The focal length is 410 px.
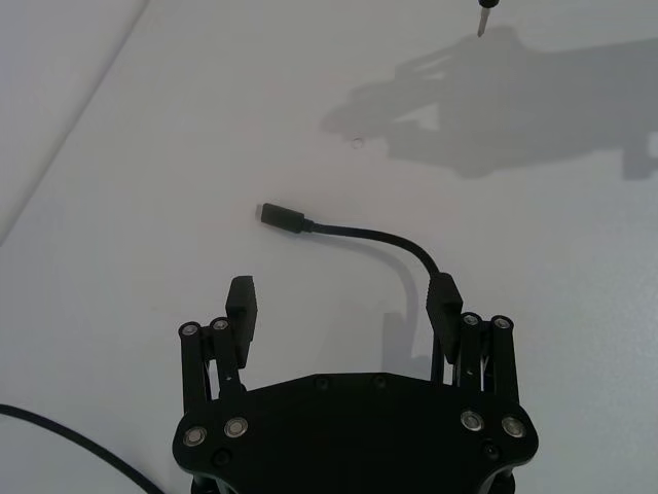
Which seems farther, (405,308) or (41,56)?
(41,56)

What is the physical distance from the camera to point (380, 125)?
241 millimetres

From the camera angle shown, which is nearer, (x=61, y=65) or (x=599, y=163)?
(x=599, y=163)

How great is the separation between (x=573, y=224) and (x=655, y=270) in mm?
38

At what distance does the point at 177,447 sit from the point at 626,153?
227 mm

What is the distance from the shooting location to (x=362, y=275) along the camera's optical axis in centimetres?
21.8

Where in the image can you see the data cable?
(362, 235)

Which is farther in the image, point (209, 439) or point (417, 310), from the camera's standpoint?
point (417, 310)

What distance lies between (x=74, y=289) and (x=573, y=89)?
0.336 meters

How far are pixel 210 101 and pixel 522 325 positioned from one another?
0.826 feet

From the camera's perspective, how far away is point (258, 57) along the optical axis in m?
0.294

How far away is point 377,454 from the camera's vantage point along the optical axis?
3.65 inches

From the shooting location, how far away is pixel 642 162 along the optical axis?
0.192m

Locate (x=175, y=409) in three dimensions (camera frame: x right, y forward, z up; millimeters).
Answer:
(-87, 230, -92)

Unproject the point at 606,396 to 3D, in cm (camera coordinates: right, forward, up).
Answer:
(11.7, 16.8, -6.2)

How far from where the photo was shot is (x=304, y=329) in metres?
0.218

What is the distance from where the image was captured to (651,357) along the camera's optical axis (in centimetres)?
16.8

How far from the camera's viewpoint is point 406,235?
214 millimetres
